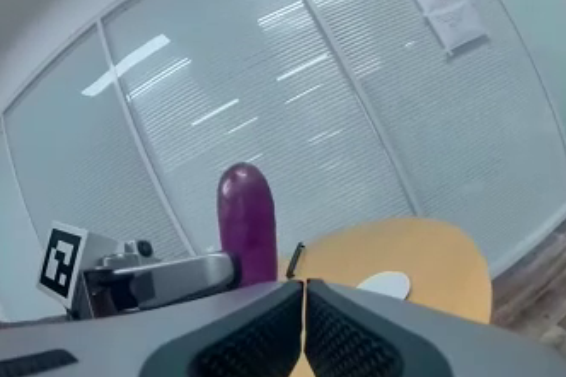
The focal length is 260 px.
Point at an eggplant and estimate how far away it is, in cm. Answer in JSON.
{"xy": [248, 220], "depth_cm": 18.4}
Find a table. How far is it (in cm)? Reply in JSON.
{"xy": [430, 256], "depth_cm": 59.5}
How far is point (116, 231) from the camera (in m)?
1.176
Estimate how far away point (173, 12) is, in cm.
118.9
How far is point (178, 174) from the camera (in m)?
1.188
